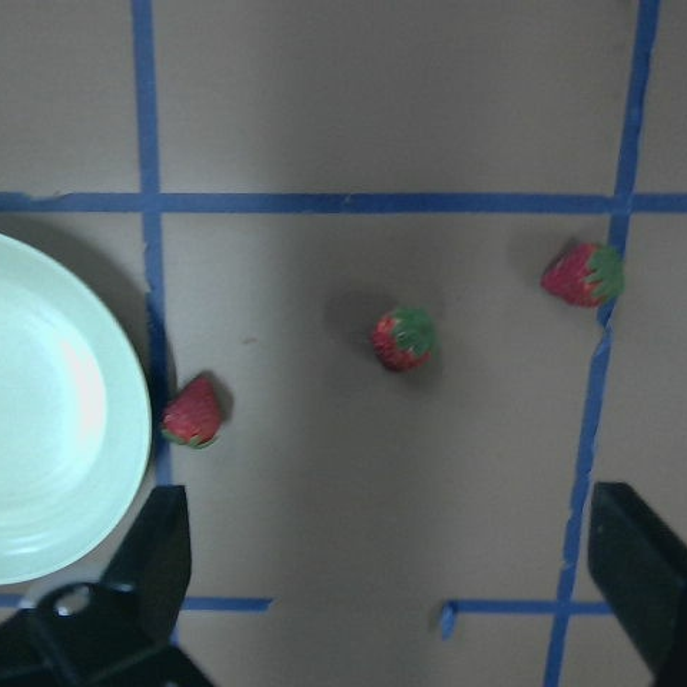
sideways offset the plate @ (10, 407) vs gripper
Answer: 194 mm to the left
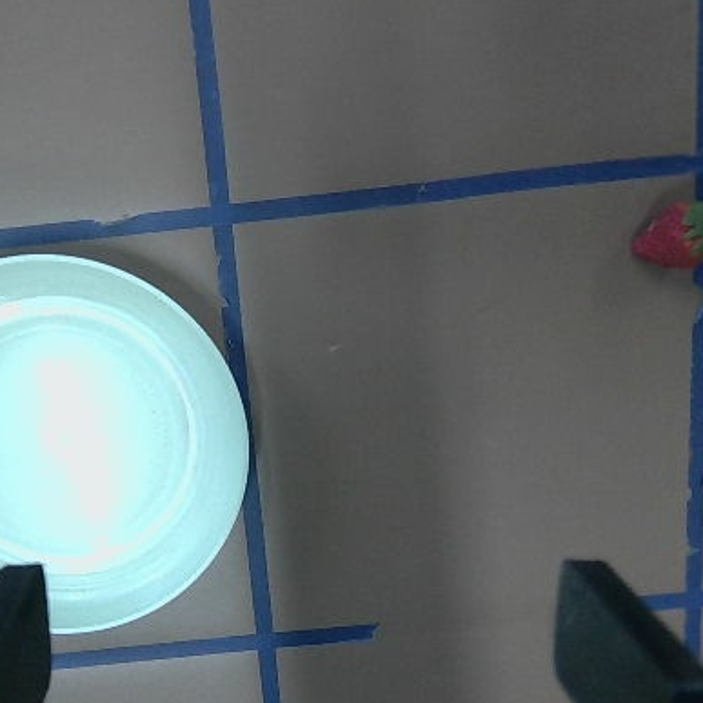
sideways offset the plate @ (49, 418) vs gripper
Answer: 116 mm to the left
